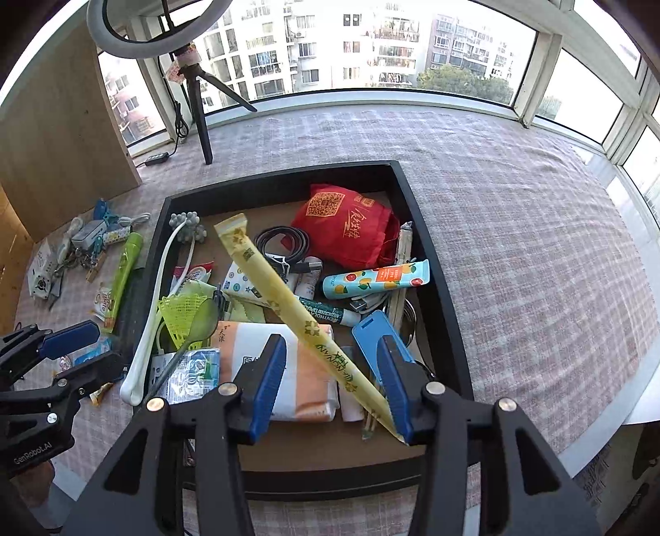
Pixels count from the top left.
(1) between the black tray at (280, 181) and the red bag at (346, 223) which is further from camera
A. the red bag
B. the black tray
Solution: B
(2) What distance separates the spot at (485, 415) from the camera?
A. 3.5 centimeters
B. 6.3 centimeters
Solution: B
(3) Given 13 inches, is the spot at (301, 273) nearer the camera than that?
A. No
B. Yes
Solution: B
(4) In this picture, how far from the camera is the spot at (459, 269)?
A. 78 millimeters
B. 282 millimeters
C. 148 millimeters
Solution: B
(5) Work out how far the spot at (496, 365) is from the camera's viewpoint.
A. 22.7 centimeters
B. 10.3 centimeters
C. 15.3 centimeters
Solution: A
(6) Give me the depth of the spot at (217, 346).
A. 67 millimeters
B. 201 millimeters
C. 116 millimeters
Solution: B
